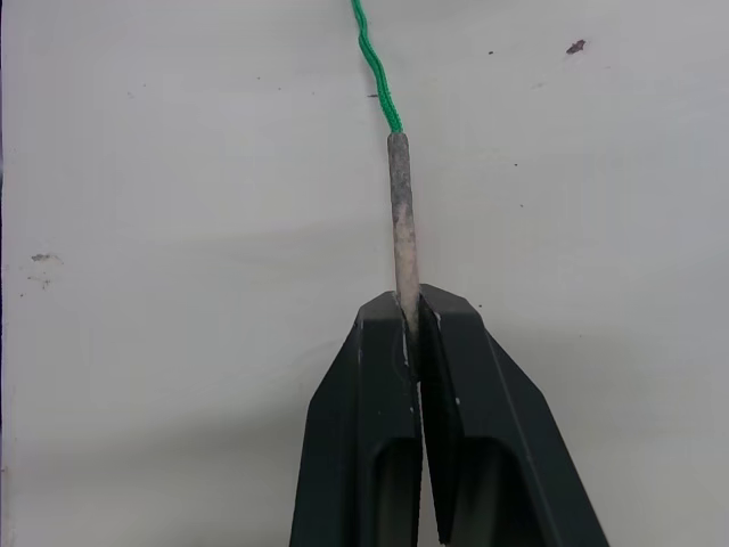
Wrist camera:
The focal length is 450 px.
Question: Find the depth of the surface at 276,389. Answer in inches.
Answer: roughly 4 in

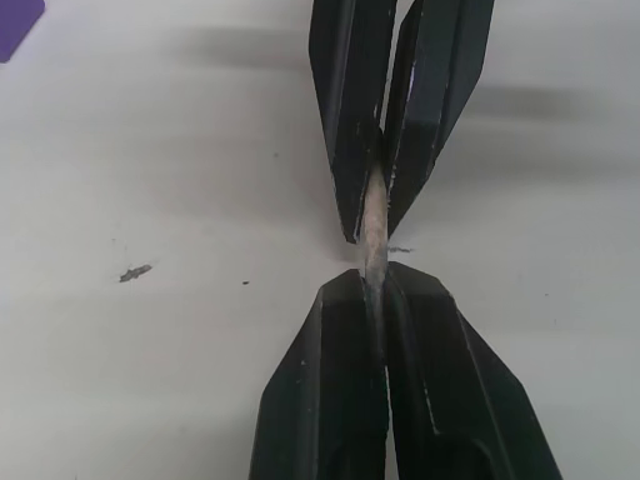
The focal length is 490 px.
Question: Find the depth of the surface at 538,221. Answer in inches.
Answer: roughly 5 in

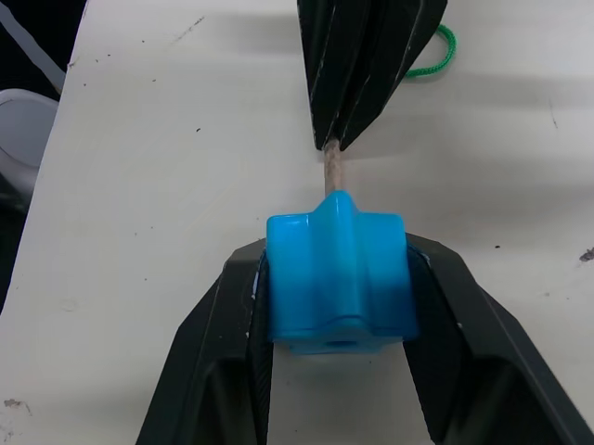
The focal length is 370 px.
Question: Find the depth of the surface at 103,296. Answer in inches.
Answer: roughly 4 in

